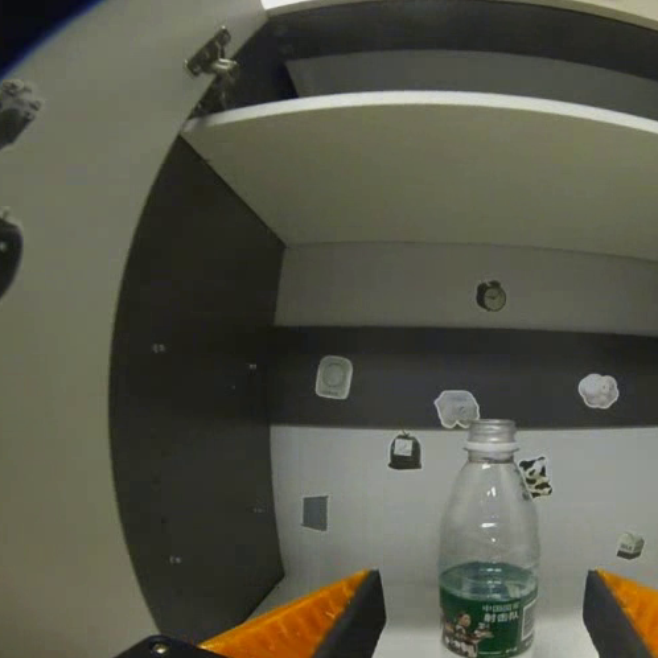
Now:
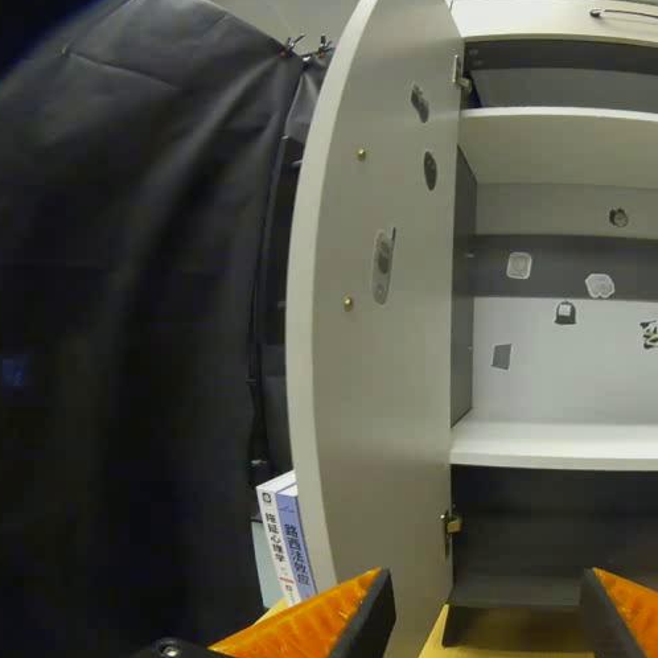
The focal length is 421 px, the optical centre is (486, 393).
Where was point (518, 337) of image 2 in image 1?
[337, 486]
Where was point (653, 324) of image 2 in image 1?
[539, 463]
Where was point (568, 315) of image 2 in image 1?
[409, 454]
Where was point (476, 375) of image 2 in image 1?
[282, 539]
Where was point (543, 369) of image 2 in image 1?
[375, 530]
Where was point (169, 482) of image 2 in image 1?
out of view
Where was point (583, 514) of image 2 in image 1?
out of view
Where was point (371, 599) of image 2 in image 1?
on the gripper
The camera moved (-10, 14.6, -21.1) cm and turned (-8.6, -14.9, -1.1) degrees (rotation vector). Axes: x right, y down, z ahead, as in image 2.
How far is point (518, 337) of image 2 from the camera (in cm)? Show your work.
In image 1: (337, 486)
Lens distortion: too large to triangulate
Estimated depth ≈ 66.7 cm
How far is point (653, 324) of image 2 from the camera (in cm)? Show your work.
In image 1: (539, 463)
Lens distortion: too large to triangulate
Estimated depth ≈ 63.6 cm
